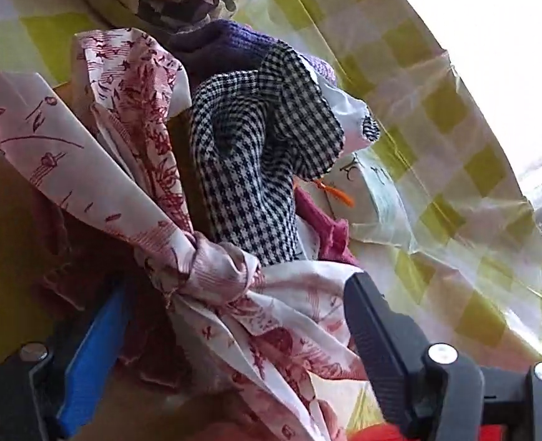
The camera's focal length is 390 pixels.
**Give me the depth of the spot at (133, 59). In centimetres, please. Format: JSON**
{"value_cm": 13.1}

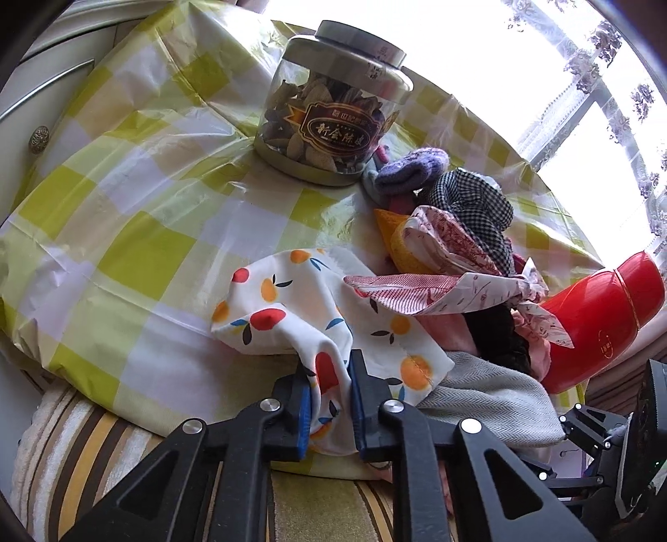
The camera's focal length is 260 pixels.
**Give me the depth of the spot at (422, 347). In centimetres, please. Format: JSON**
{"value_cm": 13.9}

